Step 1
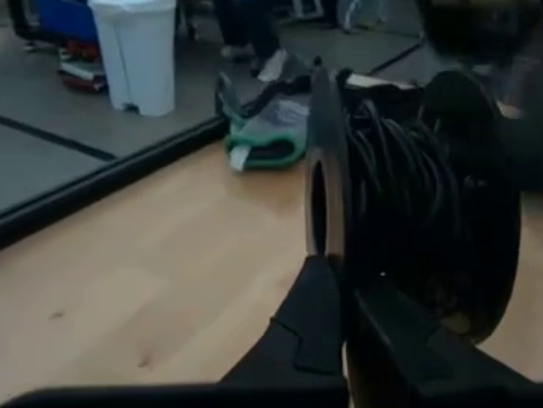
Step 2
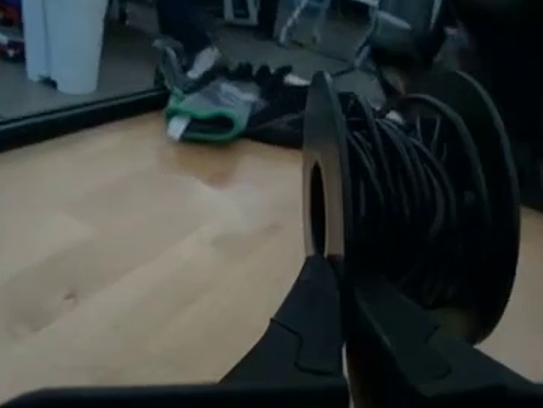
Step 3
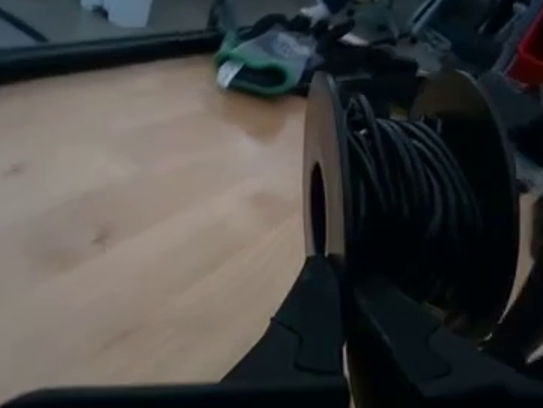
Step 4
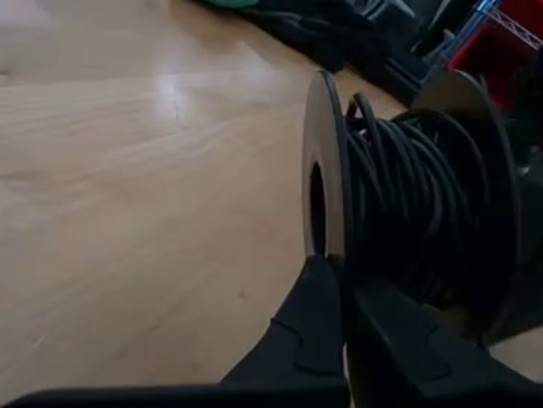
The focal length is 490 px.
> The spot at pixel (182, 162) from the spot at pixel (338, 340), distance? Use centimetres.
16.1 cm
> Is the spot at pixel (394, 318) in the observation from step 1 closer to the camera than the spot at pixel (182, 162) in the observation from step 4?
Yes
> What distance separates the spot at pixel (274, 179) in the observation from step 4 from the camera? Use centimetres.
25.0 cm
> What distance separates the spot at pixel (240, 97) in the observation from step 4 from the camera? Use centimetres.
30.7 cm
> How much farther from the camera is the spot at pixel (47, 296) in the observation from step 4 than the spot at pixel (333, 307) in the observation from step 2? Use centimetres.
5.5 cm
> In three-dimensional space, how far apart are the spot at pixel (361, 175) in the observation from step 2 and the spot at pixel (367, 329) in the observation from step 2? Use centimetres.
4.2 cm
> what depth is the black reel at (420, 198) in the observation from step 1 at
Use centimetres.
11.1 cm
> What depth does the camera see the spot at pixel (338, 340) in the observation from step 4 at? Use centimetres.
7.0 cm
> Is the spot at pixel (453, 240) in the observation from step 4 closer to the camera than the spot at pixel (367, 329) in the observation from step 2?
No
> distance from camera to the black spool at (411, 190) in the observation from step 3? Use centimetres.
10.8 cm
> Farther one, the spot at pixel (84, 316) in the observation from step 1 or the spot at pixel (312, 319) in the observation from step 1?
The spot at pixel (84, 316) in the observation from step 1
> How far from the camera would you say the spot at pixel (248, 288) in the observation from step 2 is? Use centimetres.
30.8 cm
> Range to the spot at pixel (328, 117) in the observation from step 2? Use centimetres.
11.7 cm
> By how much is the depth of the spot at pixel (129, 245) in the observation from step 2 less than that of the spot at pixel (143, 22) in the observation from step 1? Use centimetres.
219.1 cm
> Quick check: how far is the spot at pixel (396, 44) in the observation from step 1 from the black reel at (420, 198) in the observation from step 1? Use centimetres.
407.5 cm
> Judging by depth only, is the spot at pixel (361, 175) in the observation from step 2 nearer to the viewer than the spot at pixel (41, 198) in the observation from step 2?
Yes
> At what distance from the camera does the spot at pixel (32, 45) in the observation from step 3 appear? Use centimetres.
37.2 cm
